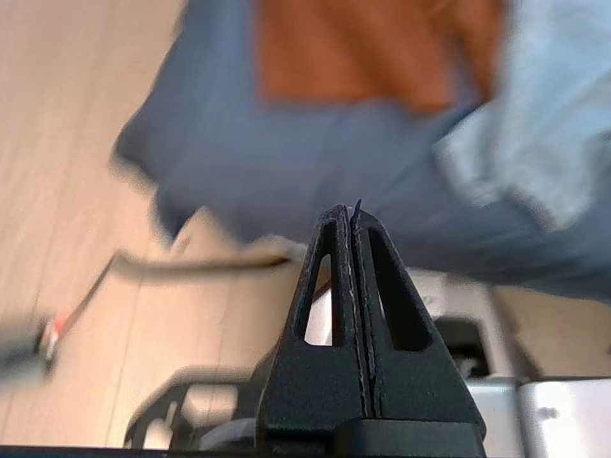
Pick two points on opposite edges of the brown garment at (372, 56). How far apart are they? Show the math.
True size: about 26.7 cm
Opposite edges: (259, 56), (496, 56)
Size in the image = 496 - 259 = 237 px
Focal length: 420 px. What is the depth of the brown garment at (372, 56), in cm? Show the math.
Depth = focal length * true size / size in the image = 420 * 26.7 / 237 = 47.3 cm
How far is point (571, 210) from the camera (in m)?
0.490
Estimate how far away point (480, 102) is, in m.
0.478
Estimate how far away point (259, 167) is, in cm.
46.5
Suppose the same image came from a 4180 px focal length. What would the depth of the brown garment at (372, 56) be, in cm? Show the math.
Depth = focal length * true size / size in the image = 4180 * 26.7 / 237 = 470.9 cm
